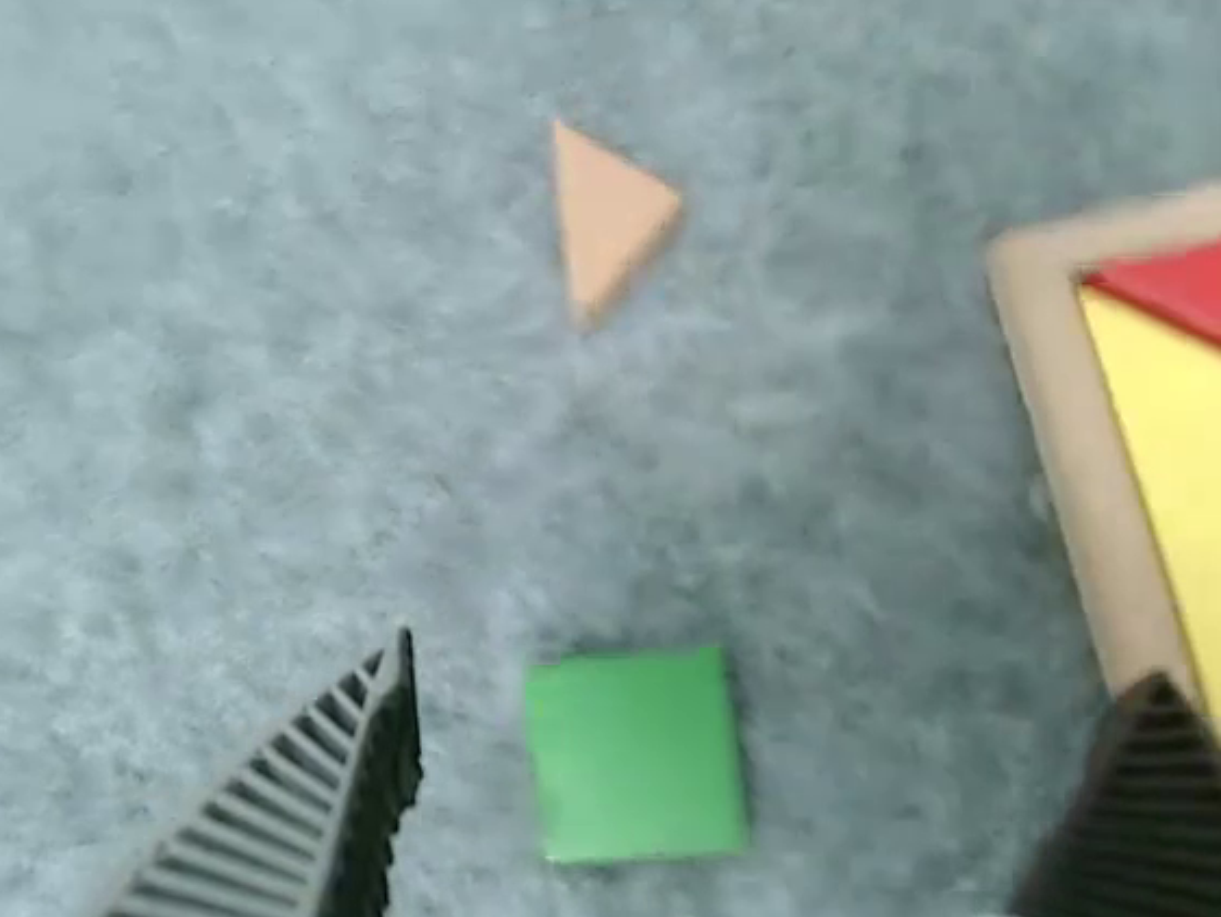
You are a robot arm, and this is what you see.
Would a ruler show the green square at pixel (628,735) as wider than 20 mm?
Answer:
yes
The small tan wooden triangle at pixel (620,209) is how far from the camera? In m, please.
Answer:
0.19 m
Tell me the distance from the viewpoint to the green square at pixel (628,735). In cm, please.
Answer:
17 cm
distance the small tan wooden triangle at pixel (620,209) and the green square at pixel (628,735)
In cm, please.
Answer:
10 cm
